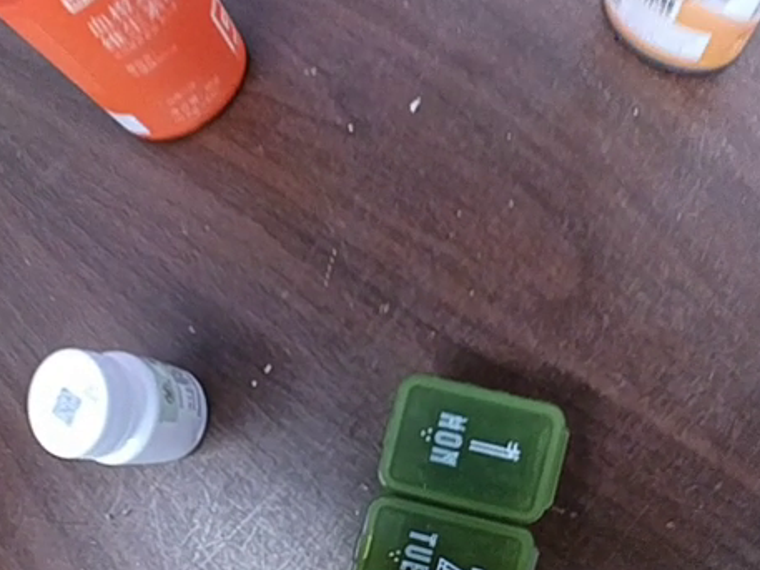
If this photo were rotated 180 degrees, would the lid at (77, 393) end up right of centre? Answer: yes
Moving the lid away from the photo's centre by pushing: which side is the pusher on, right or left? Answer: right
